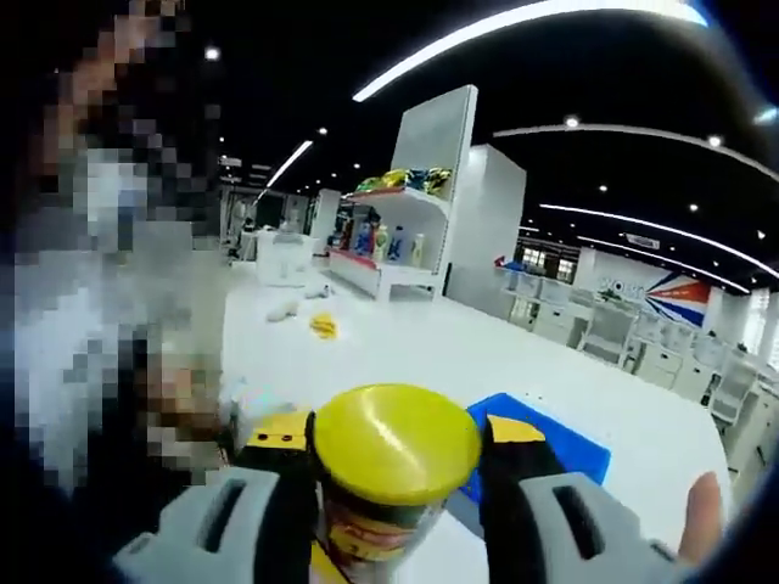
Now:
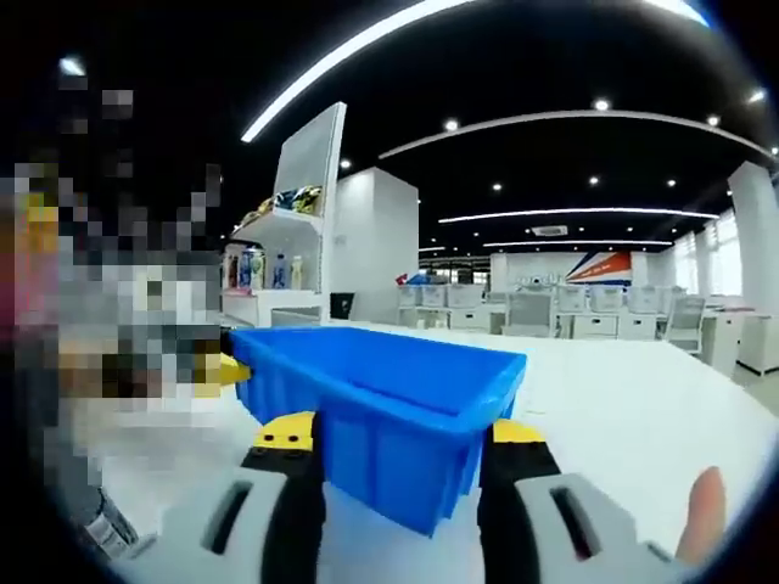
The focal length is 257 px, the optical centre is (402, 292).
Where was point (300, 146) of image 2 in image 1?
[424, 120]
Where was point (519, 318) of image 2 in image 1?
[599, 330]
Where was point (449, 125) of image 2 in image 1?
[570, 121]
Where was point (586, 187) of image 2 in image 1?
[685, 211]
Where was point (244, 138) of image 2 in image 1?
[355, 97]
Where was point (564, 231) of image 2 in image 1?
[655, 246]
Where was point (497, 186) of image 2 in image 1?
[603, 187]
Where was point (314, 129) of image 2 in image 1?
[442, 106]
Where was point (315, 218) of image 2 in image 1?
[444, 202]
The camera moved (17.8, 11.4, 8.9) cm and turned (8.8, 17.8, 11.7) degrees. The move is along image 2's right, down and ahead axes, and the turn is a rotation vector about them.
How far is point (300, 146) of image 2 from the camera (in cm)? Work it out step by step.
Match in image 1: (424, 120)
Lens distortion: too large to triangulate
Depth ≈ 146.2 cm
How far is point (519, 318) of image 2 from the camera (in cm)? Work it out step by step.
Match in image 1: (599, 330)
Lens distortion: too large to triangulate
Depth ≈ 211.5 cm
